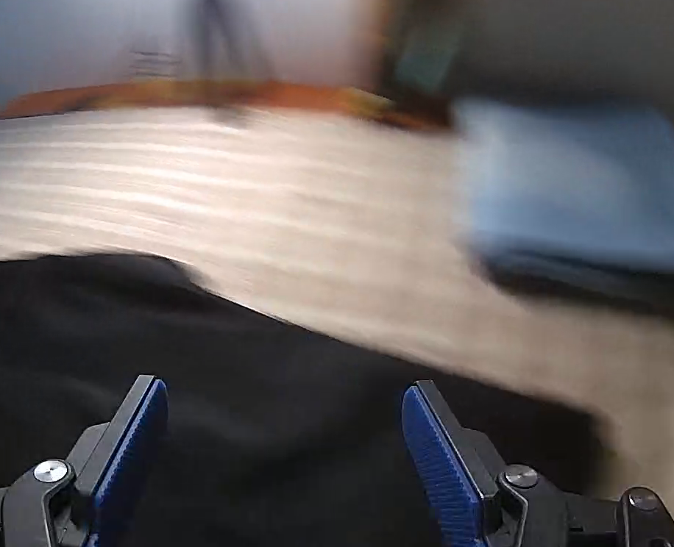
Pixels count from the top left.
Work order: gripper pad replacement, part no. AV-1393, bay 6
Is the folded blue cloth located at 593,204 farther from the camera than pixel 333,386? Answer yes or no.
yes
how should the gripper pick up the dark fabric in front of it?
Pinch a raised fold or edge gently between the fingers and lift slowly so it doesn't drag or snag.
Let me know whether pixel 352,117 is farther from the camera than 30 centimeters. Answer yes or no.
yes
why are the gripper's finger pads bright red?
They aren't red, the ridged pads on the gripper fingers are blue.
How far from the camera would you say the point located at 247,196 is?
It's roughly 35.9 centimeters from the lens.
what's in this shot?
A blurry wrist-cam view of a two-finger gripper over dark fabric on a pale surface, with a light blue item at the right and an orange strip along the back.
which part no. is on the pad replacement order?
The part number is AV-1393.
